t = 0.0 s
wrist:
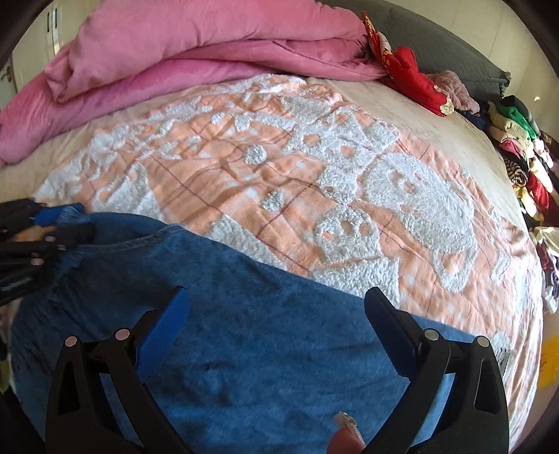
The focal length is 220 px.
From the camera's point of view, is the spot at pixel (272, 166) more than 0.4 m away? No.
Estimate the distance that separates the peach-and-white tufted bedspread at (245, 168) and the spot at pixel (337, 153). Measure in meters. 0.118 m.
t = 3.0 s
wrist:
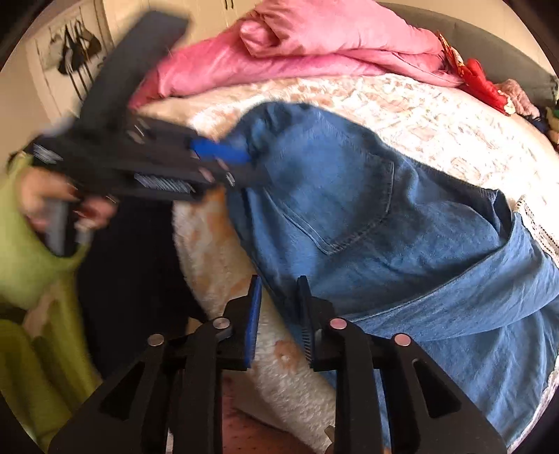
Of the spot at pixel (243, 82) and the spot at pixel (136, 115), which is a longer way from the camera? The spot at pixel (243, 82).
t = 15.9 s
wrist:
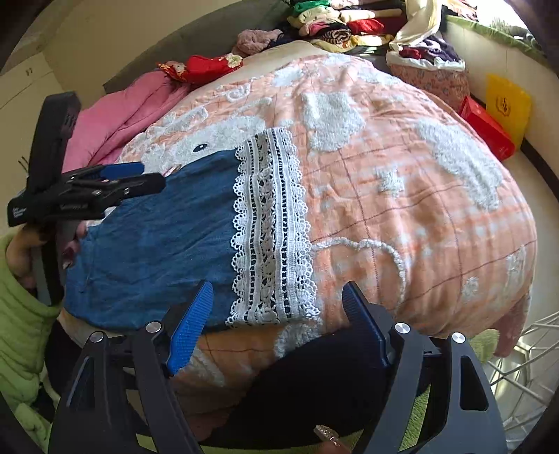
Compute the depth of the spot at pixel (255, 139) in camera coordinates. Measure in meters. 0.235 m.
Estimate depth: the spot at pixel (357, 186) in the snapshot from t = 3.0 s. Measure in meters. 0.169 m.
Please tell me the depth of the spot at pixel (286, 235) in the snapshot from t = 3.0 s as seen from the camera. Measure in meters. 0.151 m.
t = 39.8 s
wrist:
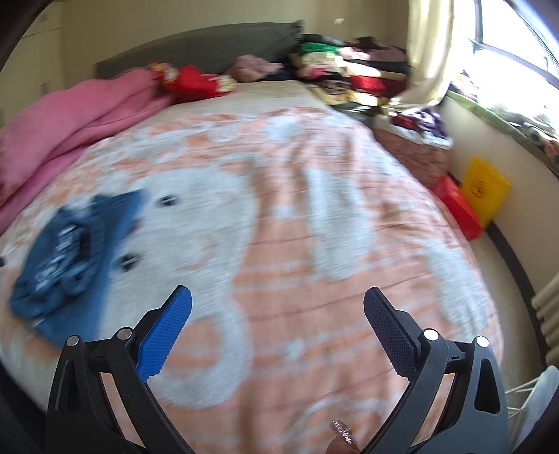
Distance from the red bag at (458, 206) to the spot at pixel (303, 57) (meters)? 1.449 m.
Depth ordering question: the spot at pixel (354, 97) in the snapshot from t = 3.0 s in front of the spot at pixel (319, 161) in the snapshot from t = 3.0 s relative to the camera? No.
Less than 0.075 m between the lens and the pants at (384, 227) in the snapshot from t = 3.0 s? No.
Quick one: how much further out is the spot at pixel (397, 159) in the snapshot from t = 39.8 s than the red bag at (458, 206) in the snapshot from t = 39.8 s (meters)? 0.412 m.
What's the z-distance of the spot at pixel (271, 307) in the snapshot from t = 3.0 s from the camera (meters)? 0.154 m.
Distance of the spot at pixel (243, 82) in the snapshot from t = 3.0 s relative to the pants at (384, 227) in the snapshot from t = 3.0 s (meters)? 0.576 m.
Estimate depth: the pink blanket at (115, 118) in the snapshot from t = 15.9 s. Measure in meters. 0.584 m.
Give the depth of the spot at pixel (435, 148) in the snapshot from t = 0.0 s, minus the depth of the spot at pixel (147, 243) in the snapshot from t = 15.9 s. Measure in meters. 0.055 m.
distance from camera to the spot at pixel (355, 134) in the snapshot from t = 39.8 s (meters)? 0.466 m.
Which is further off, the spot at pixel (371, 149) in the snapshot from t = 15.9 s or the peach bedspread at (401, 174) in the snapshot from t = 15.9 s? The spot at pixel (371, 149) in the snapshot from t = 15.9 s.
